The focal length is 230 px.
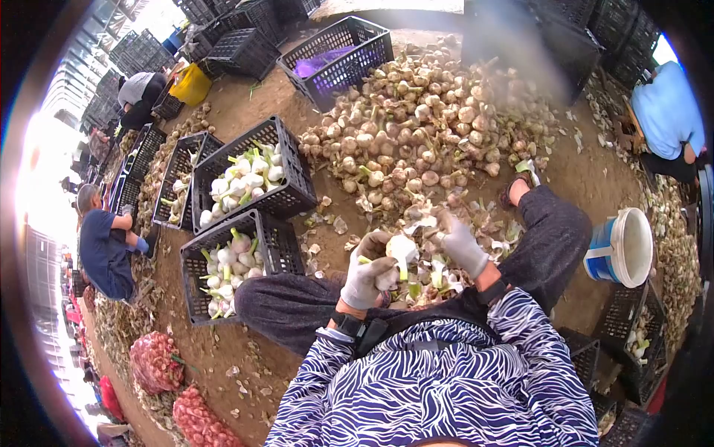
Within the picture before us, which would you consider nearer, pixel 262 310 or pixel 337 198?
pixel 262 310

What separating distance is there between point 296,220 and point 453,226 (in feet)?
1.917

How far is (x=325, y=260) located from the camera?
2.528ft

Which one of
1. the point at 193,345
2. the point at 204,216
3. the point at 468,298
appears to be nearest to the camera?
the point at 468,298

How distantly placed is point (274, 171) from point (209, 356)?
0.904 metres

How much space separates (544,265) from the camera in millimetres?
323

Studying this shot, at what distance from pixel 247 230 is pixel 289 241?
0.152 meters

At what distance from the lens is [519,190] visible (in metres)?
0.608

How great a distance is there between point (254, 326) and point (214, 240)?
0.440 meters

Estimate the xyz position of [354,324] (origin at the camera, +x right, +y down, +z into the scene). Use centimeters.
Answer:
(-2.3, 17.6, 36.5)

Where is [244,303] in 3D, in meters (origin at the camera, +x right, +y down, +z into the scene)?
(-0.234, 0.154, 0.369)

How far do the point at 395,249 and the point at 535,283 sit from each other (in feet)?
0.922

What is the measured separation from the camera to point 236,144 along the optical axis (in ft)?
2.302

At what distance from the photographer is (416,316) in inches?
14.70

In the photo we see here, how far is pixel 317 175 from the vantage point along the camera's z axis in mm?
845

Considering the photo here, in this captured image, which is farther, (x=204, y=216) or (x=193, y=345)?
(x=193, y=345)

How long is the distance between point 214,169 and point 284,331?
0.739m

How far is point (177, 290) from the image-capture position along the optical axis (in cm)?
84.0

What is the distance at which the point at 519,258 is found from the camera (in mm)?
377

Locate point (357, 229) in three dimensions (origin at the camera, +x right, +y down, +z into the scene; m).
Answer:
(-0.035, 0.023, 0.776)

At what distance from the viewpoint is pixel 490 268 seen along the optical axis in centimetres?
34.5

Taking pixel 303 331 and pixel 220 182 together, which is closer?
pixel 303 331

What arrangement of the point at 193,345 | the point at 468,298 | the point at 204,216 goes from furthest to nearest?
the point at 193,345
the point at 204,216
the point at 468,298
